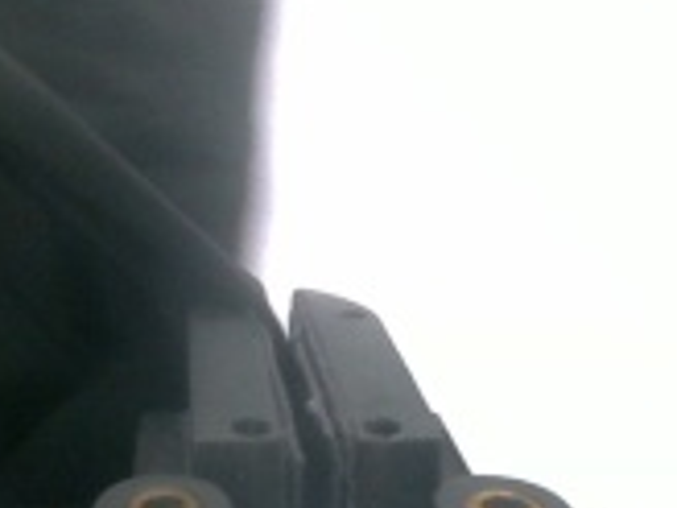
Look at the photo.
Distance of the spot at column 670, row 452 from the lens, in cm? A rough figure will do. 21 cm
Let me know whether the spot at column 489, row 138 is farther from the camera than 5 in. yes
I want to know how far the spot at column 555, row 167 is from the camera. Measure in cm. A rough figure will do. 28 cm
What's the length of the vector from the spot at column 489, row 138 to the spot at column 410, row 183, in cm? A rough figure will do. 4 cm
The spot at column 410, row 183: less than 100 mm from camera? no
